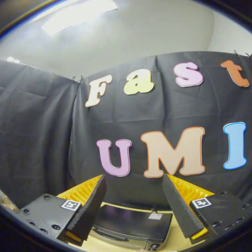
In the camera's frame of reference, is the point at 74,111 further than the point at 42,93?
Yes

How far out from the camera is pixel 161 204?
55.0cm

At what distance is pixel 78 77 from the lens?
4.227 ft

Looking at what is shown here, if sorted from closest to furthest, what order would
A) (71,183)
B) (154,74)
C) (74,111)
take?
(154,74) → (71,183) → (74,111)

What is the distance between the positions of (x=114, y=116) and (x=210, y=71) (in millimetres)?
811

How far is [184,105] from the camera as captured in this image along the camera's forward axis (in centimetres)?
61.2

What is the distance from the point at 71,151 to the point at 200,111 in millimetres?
1085

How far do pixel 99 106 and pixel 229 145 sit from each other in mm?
992

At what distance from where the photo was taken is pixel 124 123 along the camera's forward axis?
0.782 meters

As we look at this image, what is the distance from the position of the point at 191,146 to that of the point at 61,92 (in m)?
1.259

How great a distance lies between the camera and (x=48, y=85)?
0.888 m

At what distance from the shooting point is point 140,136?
70.5cm

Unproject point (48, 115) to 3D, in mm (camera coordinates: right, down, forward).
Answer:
(-708, -115, 869)

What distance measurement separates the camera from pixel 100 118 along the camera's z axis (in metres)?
0.900

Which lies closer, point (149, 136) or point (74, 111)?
point (149, 136)

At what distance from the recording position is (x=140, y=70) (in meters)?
0.808

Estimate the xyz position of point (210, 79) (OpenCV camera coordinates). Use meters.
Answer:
(0.541, -0.358, 0.541)
